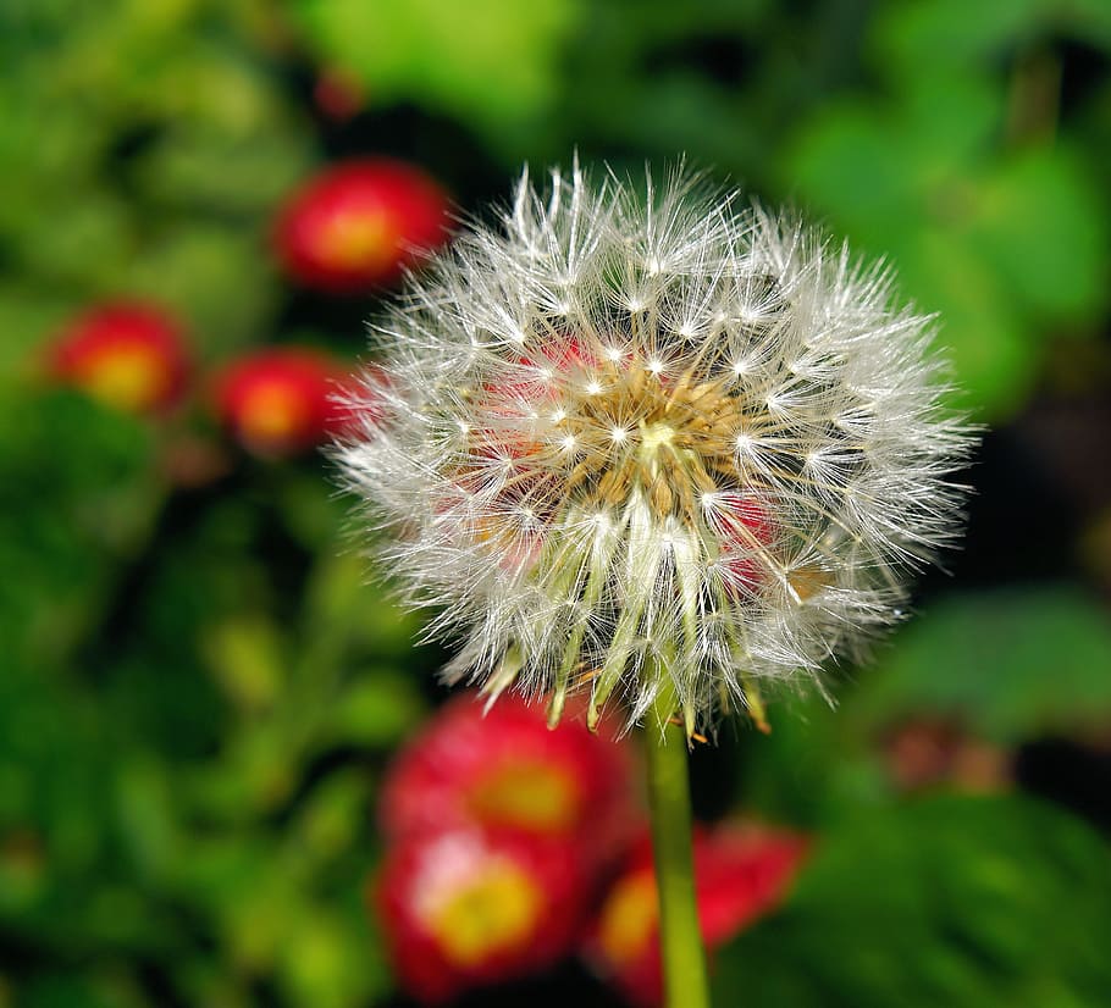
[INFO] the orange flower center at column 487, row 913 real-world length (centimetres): 1.2
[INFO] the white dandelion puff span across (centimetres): 4.4
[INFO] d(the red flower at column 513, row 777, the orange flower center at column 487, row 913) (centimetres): 2.0
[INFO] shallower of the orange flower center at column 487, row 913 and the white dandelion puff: white dandelion puff
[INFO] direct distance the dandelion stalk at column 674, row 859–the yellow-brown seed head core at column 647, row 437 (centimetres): 3.0
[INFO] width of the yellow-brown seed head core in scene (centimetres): 1.3
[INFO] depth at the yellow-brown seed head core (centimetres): 13.7
